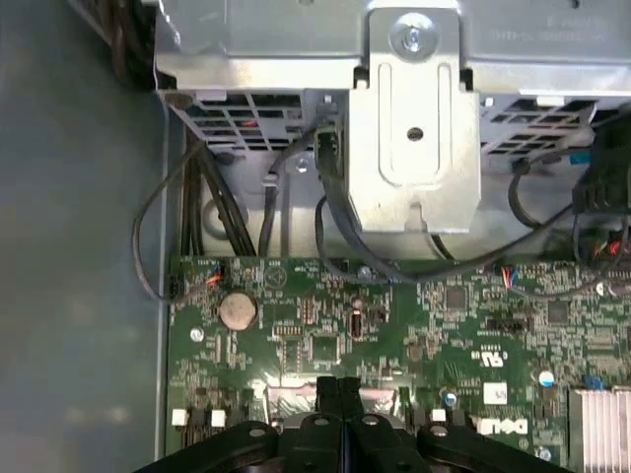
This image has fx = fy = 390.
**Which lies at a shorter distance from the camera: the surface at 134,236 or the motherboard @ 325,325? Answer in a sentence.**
The nearer one is the surface at 134,236.

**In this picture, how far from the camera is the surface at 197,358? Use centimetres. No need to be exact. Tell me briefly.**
22 centimetres, roughly.

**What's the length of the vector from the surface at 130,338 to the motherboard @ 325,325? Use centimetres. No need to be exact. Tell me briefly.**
Roughly 10 centimetres.

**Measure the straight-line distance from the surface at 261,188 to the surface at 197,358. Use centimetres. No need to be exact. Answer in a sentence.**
The distance is about 11 centimetres.

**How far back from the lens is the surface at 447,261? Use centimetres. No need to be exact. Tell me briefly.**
Approximately 22 centimetres.

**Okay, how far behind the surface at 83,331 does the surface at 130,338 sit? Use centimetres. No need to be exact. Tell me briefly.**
by 4 centimetres

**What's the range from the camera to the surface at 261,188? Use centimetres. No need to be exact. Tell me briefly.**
Close to 24 centimetres.

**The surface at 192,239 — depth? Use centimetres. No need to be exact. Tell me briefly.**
About 24 centimetres.

